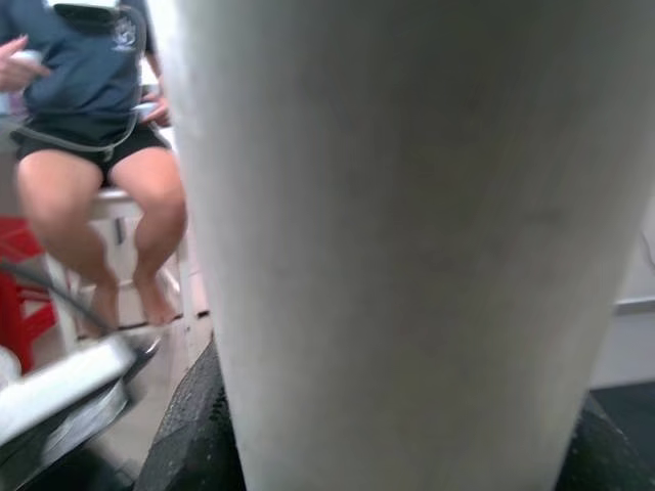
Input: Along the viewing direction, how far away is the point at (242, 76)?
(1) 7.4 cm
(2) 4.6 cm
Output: 2
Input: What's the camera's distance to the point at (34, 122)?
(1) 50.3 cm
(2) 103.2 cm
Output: 2
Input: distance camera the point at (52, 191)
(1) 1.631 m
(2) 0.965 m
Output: 2
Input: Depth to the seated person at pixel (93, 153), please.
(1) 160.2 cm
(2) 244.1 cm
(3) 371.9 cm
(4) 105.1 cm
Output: 4
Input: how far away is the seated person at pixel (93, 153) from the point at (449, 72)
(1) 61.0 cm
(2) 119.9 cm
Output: 2
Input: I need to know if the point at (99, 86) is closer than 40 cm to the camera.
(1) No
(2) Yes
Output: 1
